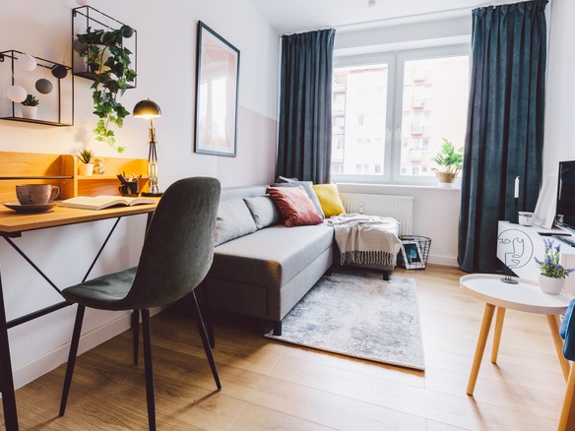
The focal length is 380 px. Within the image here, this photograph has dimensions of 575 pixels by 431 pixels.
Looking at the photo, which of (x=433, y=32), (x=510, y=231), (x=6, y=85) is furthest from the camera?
(x=433, y=32)

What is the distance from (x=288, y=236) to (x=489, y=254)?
2.16 m

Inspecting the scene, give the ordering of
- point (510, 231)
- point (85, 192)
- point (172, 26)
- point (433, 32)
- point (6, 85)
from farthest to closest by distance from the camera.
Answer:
point (433, 32), point (510, 231), point (172, 26), point (85, 192), point (6, 85)

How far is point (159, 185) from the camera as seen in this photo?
2.39 metres

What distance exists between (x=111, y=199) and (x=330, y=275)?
233cm

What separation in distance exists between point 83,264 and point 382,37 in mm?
3766

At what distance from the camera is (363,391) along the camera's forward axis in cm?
170

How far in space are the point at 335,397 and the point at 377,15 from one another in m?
3.63

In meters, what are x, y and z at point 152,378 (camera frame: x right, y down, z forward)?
(-0.47, 0.56, 1.27)

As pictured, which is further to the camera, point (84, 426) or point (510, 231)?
point (510, 231)

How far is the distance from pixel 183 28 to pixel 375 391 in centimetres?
250

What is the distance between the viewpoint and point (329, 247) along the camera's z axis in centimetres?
333

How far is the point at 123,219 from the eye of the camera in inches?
84.1

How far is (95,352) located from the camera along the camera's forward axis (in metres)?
1.90

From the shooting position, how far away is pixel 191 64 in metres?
2.69

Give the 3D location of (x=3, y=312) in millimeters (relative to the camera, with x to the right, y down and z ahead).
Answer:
(-842, 288, 1061)

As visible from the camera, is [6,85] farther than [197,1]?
No

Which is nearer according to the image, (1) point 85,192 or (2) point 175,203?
(2) point 175,203

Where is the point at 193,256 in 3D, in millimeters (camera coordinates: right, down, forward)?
(-341, 148, 1345)

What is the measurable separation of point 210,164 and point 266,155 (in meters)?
1.30

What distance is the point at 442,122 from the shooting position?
4.20 meters

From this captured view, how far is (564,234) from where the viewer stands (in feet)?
9.16

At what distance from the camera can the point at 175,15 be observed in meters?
2.47
